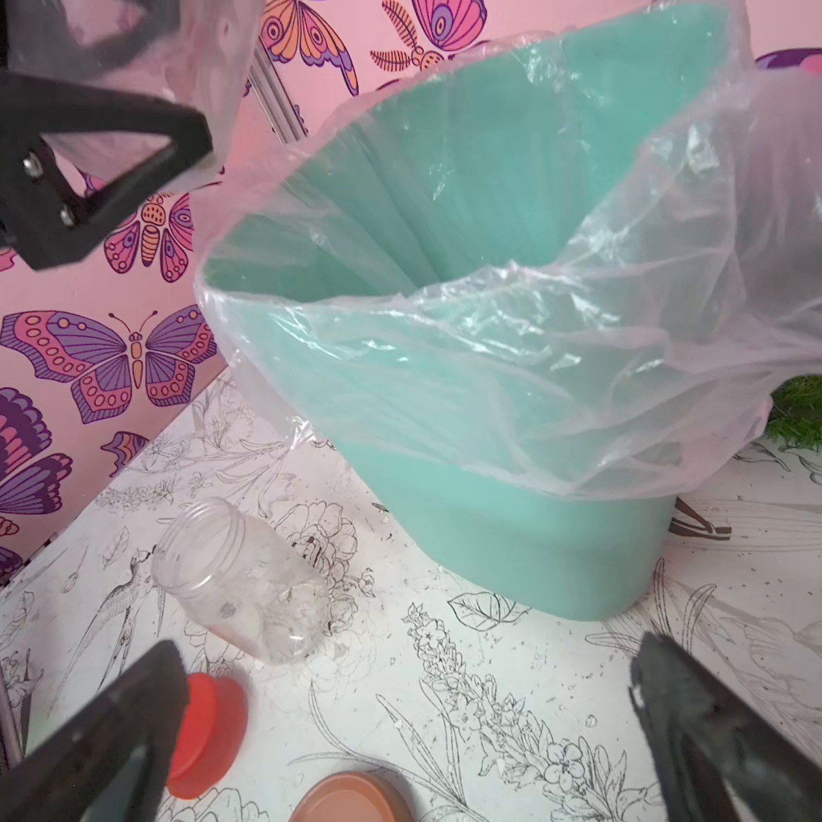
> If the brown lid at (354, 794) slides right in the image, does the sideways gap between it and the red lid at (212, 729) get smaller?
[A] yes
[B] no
[B] no
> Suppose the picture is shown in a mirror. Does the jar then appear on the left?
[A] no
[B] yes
[A] no
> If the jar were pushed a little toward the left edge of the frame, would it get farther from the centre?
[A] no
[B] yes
[B] yes
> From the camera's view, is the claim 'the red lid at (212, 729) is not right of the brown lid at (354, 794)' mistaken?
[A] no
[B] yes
[A] no
